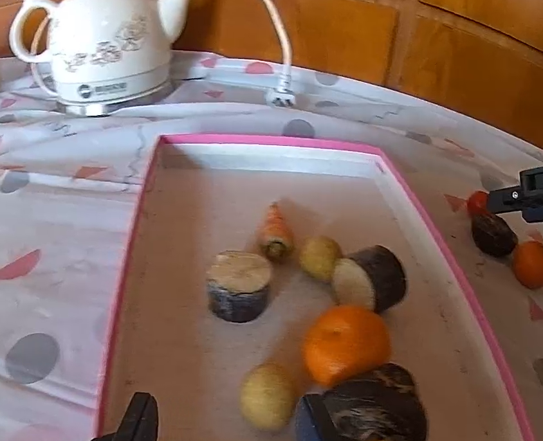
Less than 1 m between the lens and point (x=511, y=120)? (yes/no)
Yes

Looking at this photo, would you say point (x=7, y=247) is nearer to the camera than point (x=239, y=345)? (yes/no)
No

What depth would a depth sensor at the camera report for point (x=395, y=240)? [m]
0.275 m or so.

Can you tell me whether point (x=459, y=99) or point (x=319, y=245) is closer to the camera?
Point (x=319, y=245) is closest.

